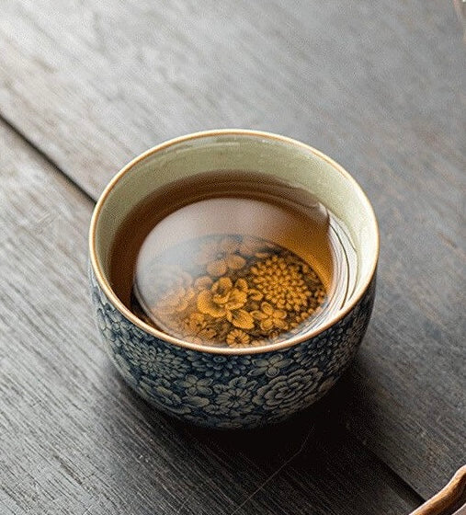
Q: what's the real distance the beige glazed rim at <202, 347> to the ceramic tea cup at <224, 367>
[m]
A: 0.008 m
Q: What's the depth of the amber tea liquid at <232, 260> in this frame?
[a] 0.419 m
[b] 0.191 m
[c] 0.087 m
A: a
Q: The beige glazed rim at <202, 347> — depth?
[a] 0.244 m
[b] 0.369 m
A: b
Q: camera to the ceramic tea cup at <224, 367> distance pls
[a] 0.175 m
[b] 0.371 m
[c] 0.255 m
[d] 0.121 m
A: b
